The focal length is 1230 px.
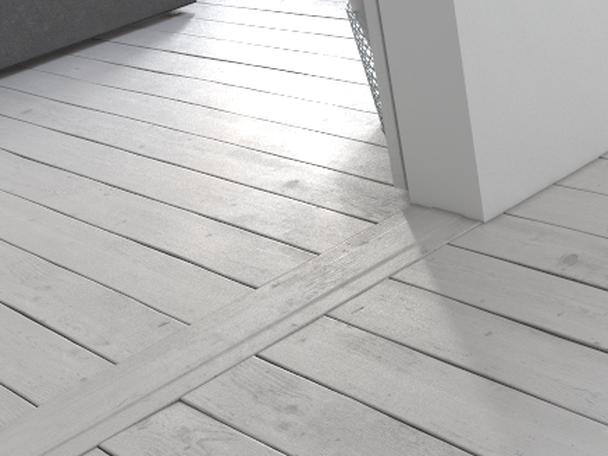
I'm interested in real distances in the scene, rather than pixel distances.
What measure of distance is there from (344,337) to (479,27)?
72 cm

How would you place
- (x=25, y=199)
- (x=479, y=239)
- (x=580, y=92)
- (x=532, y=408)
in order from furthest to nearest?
(x=25, y=199)
(x=580, y=92)
(x=479, y=239)
(x=532, y=408)

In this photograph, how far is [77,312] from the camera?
2.62 metres

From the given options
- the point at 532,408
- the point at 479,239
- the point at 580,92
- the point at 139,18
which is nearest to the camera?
the point at 532,408

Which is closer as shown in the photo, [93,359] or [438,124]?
[93,359]

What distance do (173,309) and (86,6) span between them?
2438 mm

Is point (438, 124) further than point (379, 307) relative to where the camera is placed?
Yes

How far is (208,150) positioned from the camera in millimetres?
3411

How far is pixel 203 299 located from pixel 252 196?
526 mm

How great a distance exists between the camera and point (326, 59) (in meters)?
4.04

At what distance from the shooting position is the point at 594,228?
2.55 meters

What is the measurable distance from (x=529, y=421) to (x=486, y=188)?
2.57 ft

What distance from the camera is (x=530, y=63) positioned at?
2.66 m

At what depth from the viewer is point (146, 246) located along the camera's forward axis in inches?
114

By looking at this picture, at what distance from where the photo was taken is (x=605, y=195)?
8.83 ft

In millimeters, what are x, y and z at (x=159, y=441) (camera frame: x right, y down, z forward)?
(-241, 354, 2107)

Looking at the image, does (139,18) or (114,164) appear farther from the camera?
(139,18)

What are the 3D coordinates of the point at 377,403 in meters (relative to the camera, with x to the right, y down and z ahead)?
(0.12, 0.29, 2.09)

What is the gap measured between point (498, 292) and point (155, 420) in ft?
2.26

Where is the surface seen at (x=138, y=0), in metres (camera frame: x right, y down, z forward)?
(-0.66, -0.90, 4.84)

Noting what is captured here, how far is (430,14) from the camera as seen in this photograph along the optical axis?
2538 mm

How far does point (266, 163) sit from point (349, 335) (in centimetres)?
100

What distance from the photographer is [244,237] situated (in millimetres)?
2825
